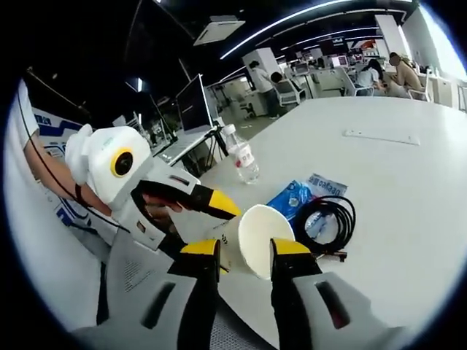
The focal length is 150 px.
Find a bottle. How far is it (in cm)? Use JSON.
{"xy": [238, 149], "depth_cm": 38.8}
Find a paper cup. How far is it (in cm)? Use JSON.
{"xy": [245, 236], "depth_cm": 10.6}
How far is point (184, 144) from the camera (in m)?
0.629
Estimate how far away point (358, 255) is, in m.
0.155
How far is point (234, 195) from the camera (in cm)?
43.0
